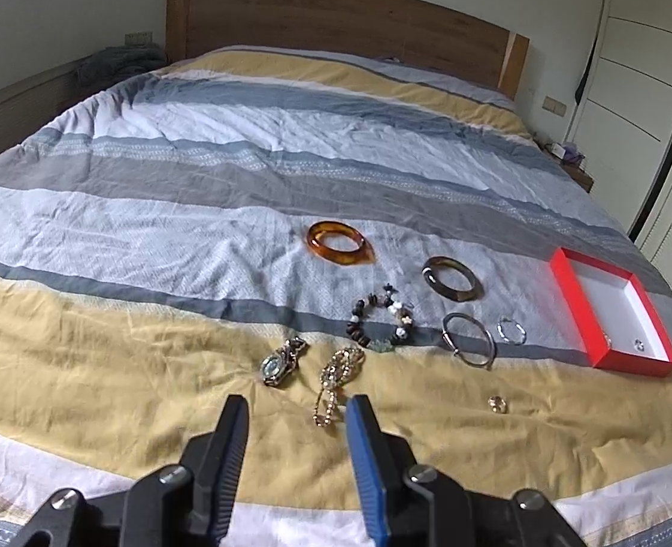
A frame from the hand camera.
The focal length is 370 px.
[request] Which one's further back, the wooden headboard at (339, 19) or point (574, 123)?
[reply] point (574, 123)
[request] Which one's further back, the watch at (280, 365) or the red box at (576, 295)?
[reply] the red box
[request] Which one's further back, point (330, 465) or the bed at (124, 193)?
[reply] the bed at (124, 193)
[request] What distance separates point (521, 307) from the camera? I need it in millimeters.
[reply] 438 mm
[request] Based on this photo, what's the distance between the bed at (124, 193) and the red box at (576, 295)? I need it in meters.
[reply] 0.674 m
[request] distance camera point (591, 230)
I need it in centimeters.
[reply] 75.0 cm
